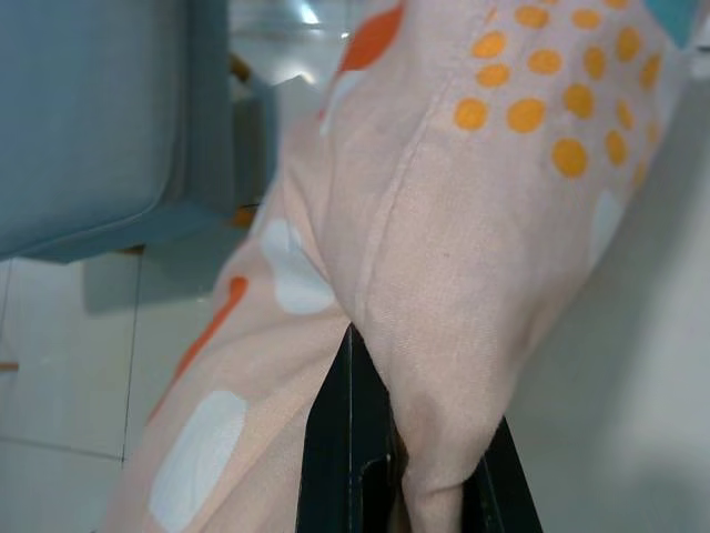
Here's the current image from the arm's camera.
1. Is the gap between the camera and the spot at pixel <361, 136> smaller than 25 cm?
Yep.
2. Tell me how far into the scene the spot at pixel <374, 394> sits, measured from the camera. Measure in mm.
70 mm.
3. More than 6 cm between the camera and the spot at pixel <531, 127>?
Yep.
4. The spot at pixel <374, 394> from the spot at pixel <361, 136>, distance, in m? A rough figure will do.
0.06 m.
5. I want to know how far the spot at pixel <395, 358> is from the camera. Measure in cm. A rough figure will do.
7 cm.
